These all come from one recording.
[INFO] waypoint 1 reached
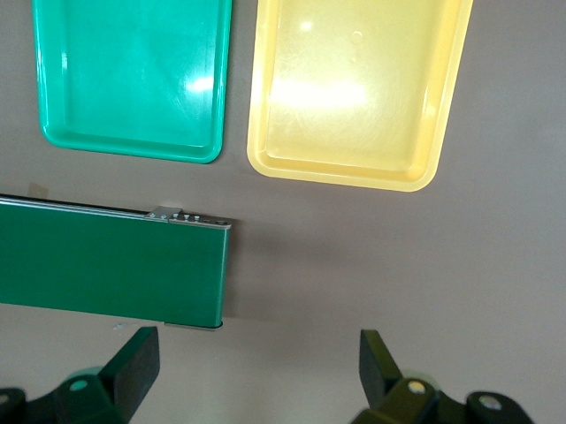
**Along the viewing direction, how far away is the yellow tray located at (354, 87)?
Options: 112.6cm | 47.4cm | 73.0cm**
47.4cm

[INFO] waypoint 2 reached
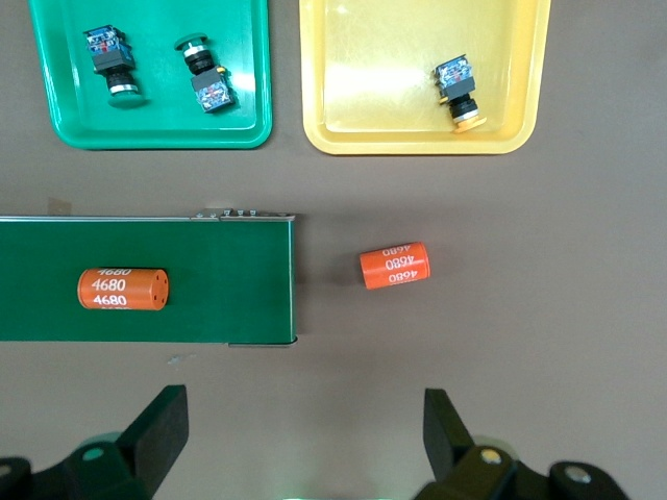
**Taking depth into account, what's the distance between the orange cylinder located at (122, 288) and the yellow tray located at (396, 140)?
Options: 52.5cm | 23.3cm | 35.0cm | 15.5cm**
35.0cm

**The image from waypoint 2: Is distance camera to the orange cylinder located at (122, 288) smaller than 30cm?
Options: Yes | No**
No

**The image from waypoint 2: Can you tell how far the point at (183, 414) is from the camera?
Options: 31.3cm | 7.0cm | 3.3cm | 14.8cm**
14.8cm

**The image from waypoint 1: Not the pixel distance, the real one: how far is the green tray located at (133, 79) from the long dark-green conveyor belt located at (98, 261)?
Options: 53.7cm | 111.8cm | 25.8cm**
25.8cm

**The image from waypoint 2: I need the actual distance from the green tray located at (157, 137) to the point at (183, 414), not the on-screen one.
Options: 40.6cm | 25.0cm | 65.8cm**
40.6cm

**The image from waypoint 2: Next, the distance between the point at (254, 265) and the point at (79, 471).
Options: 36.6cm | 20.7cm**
36.6cm

